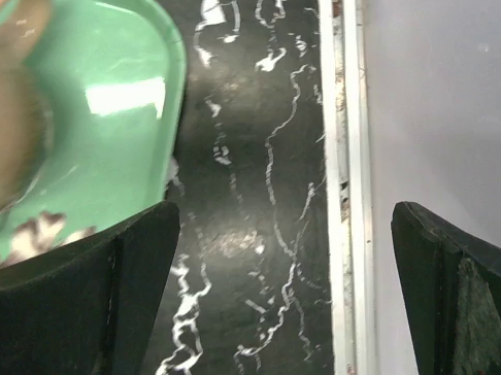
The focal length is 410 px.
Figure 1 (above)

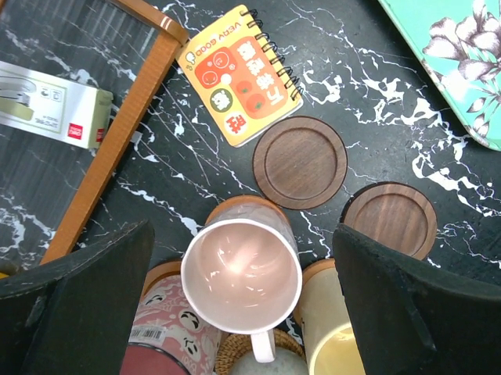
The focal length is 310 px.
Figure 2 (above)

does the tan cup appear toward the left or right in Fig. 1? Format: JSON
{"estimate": "left"}
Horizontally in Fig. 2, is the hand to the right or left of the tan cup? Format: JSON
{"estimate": "left"}
